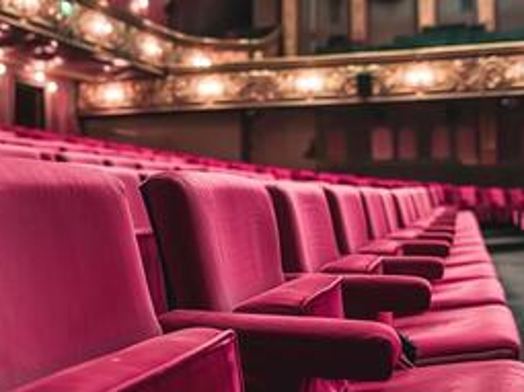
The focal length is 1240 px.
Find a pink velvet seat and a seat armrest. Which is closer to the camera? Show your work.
Pink velvet seat: pixel (249, 267), depth ≈ 285.3 cm
Seat armrest: pixel (303, 343), depth ≈ 233.0 cm
Compare the depths: 233.0 < 285.3
Answer: seat armrest
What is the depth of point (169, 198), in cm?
257.0
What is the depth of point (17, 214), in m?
2.119
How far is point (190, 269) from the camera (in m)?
2.565
